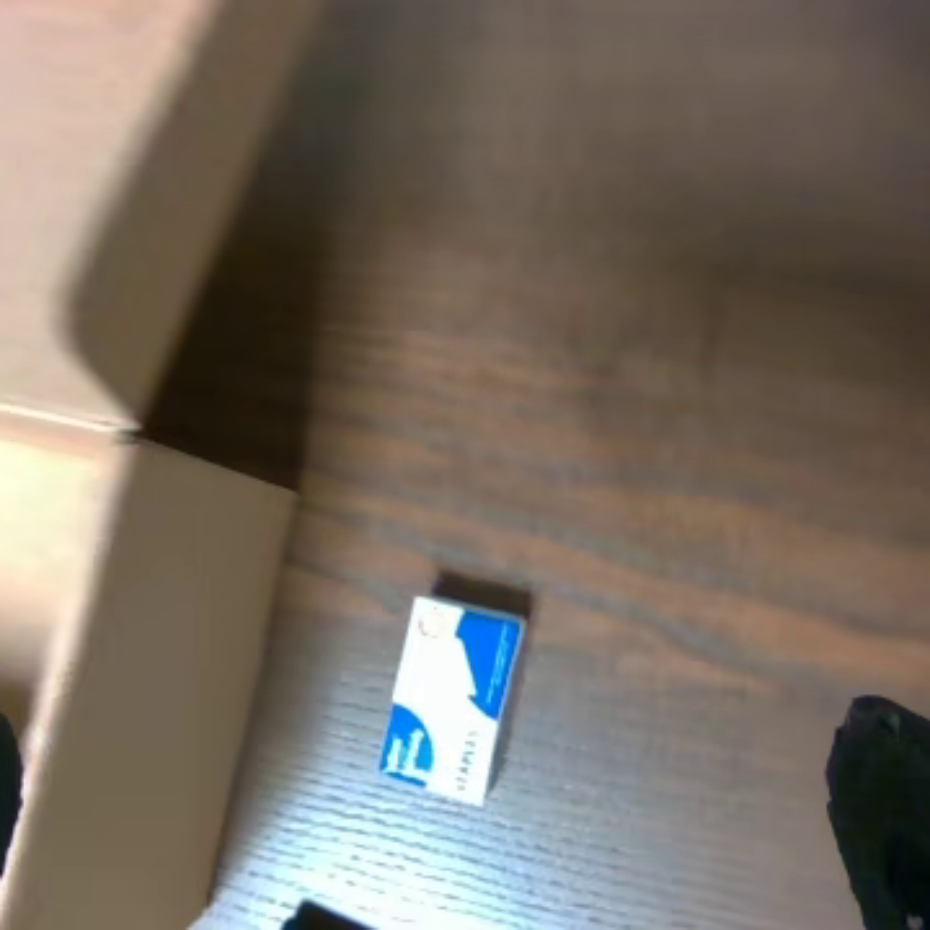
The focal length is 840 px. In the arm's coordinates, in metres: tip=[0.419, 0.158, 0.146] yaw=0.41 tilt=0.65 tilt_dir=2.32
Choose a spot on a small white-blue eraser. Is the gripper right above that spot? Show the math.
Small white-blue eraser: pixel (455, 675)
Where the gripper would land: (544, 675)
Gap right in the image ≈ -0.024 m
Gap up in the image ≈ 0.001 m
Image right, in the arm's axes = (cos(yaw), sin(yaw)) = (cos(0.41), sin(0.41)) = (0.917, 0.399)
Image up, in the arm's axes = (-sin(yaw), cos(yaw)) = (-0.399, 0.917)
Move = gap right × image right + gap up × image up = -0.024 × (0.917, 0.399) + 0.001 × (-0.399, 0.917) = (-0.022, -0.009) m
Goal = tip + move = (0.419, 0.158) + (-0.022, -0.009) = (0.397, 0.149) m
Length of the move = √((-0.022)² + (-0.009)²) = 0.024 m
Lined up (within 0.02 m)? 0.024 ≥ 0.02, so no
